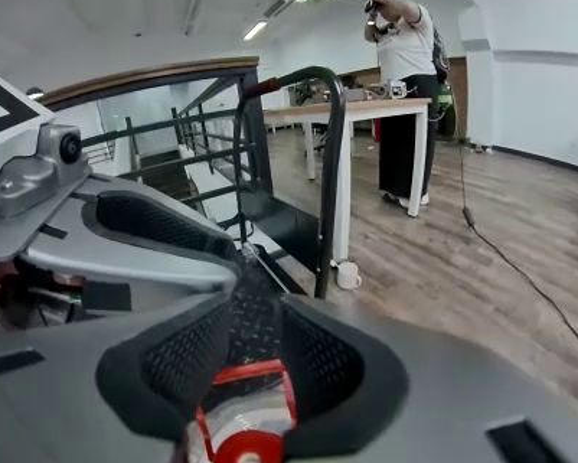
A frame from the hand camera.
Question: Say how far the spot at (297, 162) is from the spot at (323, 6). (in meters) Answer in JSON.
Answer: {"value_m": 4.24}

Question: What's the distance to the spot at (297, 162) from the camera position (meters)? Answer in JSON.
Answer: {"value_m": 3.00}

Question: In terms of depth, which comes first from the camera: the spot at (252, 315) or the spot at (108, 107)? Answer in JSON.
Answer: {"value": "spot at (252, 315)"}

Question: Is the spot at (323, 6) farther from the camera than the spot at (242, 43)? Answer in JSON.
Answer: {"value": false}

Question: I want to know how far the spot at (108, 107) is from the spot at (242, 43). (in meters) Answer in JSON.
Answer: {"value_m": 4.66}

